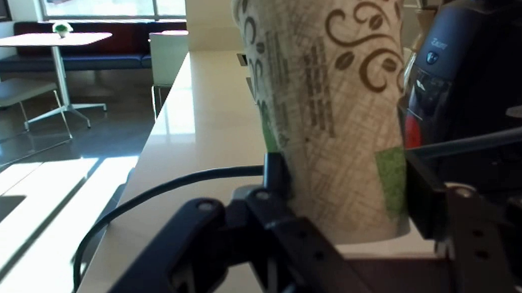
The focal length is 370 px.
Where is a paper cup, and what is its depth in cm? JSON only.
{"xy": [317, 3], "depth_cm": 13.8}
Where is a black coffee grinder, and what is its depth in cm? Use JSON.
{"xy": [505, 55], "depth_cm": 34.8}
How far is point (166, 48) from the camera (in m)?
2.508
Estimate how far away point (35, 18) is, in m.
3.669
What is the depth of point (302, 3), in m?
0.139
